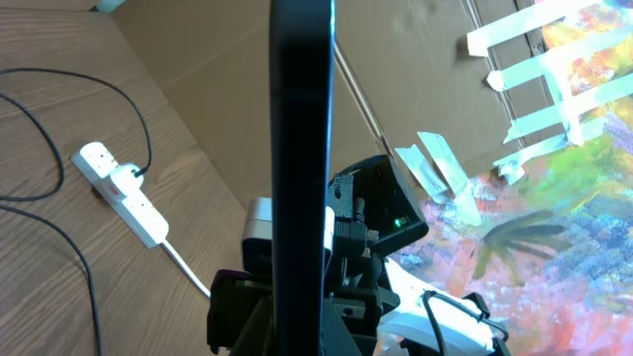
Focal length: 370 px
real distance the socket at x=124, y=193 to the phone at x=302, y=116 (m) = 0.613
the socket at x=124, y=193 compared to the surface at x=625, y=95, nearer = socket at x=124, y=193
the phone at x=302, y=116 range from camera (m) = 0.057
